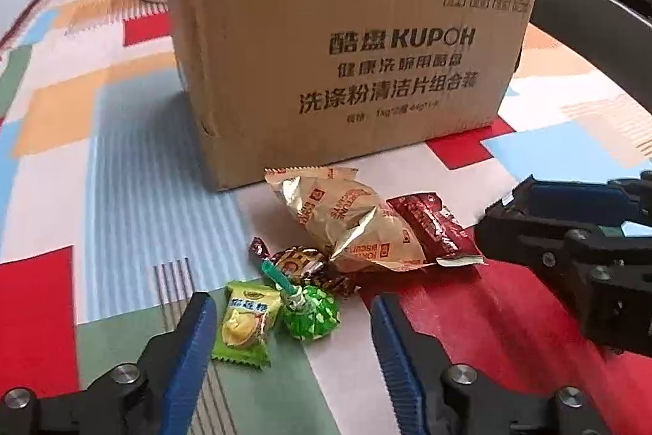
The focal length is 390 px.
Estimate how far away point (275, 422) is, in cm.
14.7
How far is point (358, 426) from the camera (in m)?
0.145
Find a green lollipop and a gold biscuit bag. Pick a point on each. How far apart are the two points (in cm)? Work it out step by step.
Green lollipop: pixel (309, 313), depth ≈ 16.0 cm
Gold biscuit bag: pixel (361, 234), depth ≈ 17.1 cm
Offset across the image ≈ 4.1 cm
Depth offset = 17.1 - 16.0 = 1.1 cm
Distance = sqrt(offset across the image^2 + depth offset^2) = sqrt(4.1^2 + 1.1^2) = 4.2 cm
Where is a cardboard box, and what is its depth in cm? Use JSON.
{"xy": [330, 36], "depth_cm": 18.0}
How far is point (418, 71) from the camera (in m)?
0.216
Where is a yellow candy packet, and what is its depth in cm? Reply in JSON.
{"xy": [250, 313], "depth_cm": 16.7}
